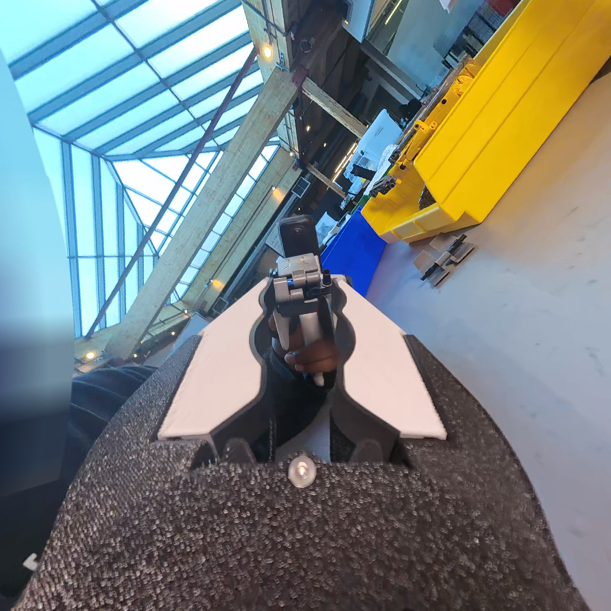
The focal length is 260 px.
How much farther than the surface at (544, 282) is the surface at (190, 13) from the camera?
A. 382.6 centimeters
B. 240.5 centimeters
A
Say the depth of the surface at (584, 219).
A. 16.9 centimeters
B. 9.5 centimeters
A
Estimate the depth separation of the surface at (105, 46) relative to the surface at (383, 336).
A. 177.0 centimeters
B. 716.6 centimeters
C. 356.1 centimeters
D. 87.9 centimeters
C
